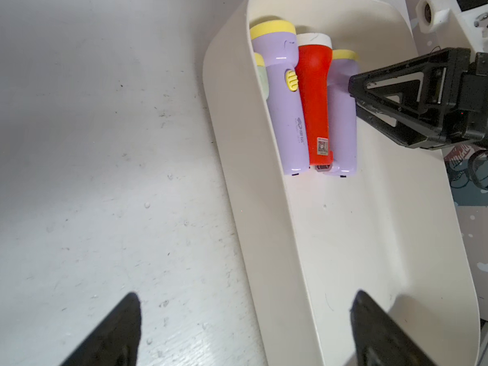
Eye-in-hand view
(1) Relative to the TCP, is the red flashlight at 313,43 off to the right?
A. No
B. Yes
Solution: B
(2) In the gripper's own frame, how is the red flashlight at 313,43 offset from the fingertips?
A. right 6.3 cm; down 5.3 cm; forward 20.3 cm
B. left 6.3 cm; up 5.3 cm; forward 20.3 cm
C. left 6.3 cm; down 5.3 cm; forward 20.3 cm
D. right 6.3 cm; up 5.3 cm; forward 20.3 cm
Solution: D
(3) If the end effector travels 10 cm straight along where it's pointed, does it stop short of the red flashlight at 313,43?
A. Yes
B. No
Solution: A
